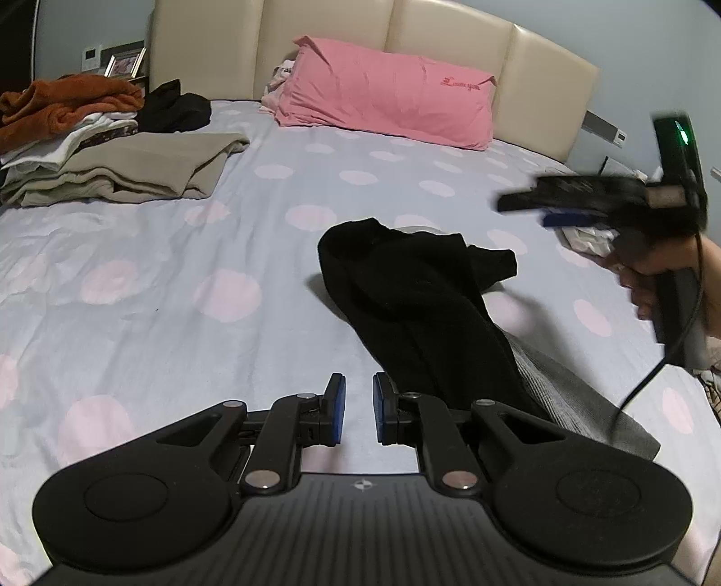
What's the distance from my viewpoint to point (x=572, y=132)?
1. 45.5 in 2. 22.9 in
1
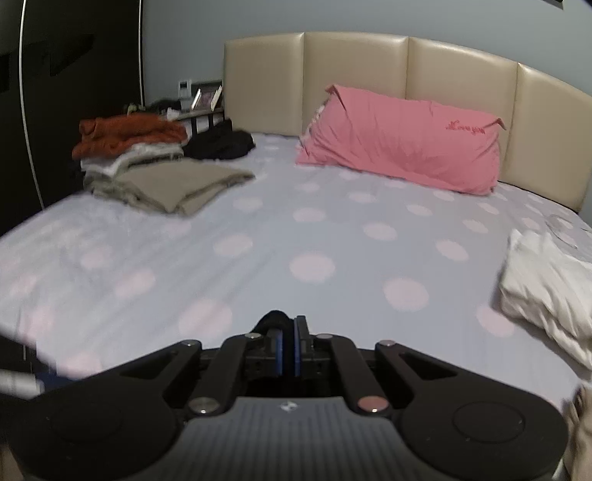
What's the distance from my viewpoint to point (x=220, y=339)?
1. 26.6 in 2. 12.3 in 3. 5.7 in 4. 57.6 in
2
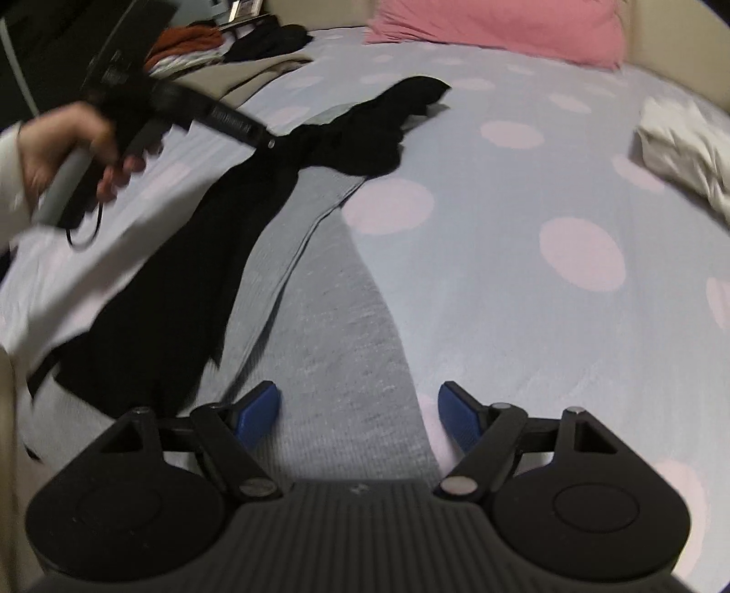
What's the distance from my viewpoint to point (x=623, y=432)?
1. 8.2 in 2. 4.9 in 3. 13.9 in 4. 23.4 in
2
